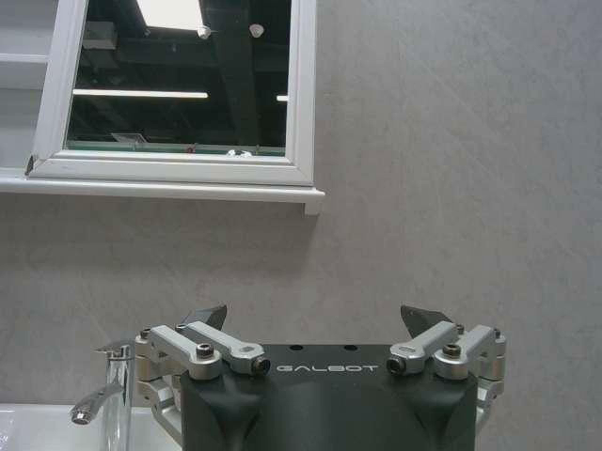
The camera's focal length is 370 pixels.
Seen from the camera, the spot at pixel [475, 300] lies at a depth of 699 millimetres.
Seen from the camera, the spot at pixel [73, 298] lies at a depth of 686 millimetres.
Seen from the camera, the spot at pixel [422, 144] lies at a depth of 756 millimetres.
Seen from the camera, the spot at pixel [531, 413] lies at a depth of 664 millimetres.
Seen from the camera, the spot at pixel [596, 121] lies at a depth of 770 millimetres.
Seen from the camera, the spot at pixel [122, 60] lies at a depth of 668 millimetres.
